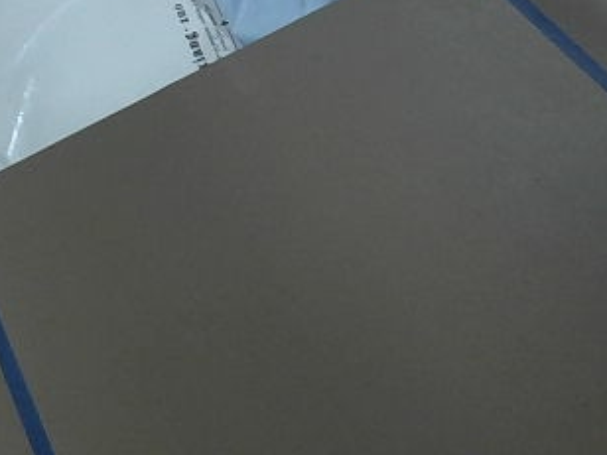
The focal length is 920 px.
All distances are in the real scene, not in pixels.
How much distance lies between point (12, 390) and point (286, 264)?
0.177 meters

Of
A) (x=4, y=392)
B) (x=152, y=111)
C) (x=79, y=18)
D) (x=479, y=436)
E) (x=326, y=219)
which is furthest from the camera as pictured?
(x=79, y=18)

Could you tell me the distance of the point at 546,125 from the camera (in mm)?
585

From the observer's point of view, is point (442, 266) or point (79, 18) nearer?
point (442, 266)

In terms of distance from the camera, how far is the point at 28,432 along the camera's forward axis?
1.673 feet

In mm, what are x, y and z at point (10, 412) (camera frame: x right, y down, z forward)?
(-168, 107, 517)

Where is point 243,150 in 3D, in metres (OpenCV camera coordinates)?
(-0.039, -0.050, 0.596)

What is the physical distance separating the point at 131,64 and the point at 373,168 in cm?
29.2

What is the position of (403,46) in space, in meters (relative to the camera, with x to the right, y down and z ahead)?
(0.067, -0.123, 0.628)

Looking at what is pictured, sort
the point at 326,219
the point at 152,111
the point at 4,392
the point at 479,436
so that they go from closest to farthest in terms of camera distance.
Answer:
the point at 479,436
the point at 4,392
the point at 326,219
the point at 152,111

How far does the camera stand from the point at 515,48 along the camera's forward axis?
618 millimetres

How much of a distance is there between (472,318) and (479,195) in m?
0.081

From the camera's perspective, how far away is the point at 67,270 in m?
0.562

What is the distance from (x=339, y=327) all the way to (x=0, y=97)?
0.405 metres

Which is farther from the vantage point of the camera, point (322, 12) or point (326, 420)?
point (322, 12)

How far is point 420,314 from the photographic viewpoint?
52.8 cm

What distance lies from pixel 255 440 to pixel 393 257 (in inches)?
5.31

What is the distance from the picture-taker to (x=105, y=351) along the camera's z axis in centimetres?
53.2

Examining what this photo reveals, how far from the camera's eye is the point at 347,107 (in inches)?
23.86

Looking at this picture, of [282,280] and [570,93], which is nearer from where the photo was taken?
[282,280]

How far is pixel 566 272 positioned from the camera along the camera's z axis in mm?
533

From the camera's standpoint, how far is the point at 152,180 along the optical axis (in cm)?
59.1

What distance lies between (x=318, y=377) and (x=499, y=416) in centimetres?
9.7
